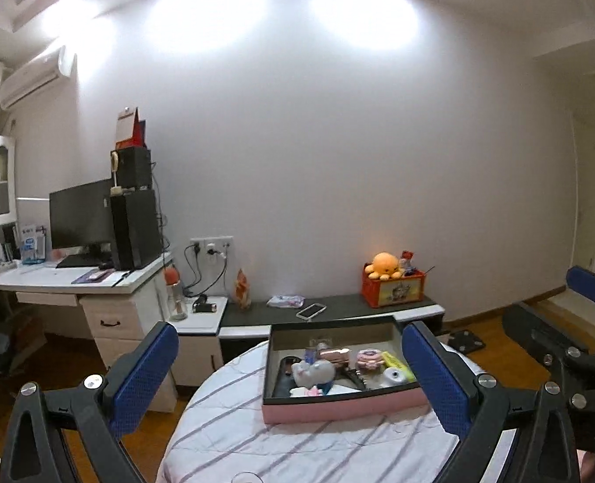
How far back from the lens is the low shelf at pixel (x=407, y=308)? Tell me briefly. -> The low shelf at pixel (x=407, y=308) lies at roughly 1.31m from the camera.
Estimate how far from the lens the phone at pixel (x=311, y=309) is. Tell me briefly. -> From the lens, the phone at pixel (x=311, y=309) is about 1.38m away.
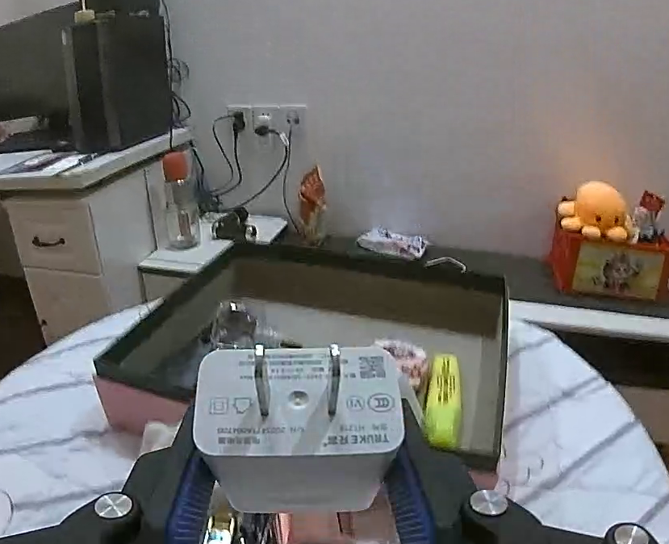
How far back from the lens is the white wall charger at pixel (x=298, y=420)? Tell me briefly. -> The white wall charger at pixel (x=298, y=420) lies at roughly 0.10m from the camera.
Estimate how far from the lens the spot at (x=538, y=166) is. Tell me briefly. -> From the lens, the spot at (x=538, y=166) is about 1.26m away.
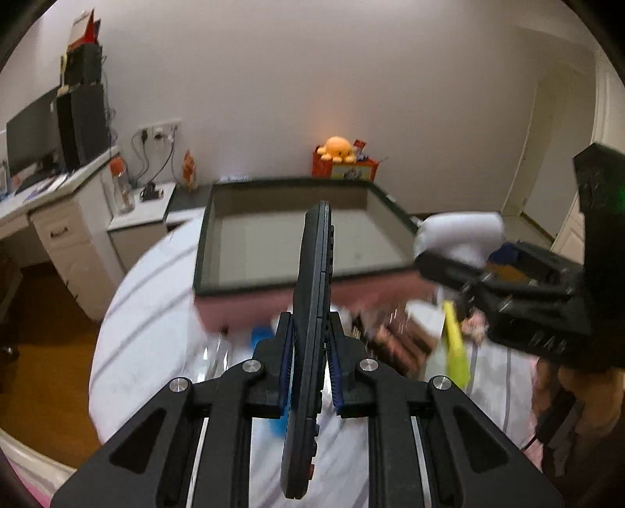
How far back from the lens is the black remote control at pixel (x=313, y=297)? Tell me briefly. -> The black remote control at pixel (x=313, y=297) lies at roughly 0.10m from the camera.
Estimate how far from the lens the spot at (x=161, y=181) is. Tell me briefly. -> From the lens, the spot at (x=161, y=181) is about 1.09m away.
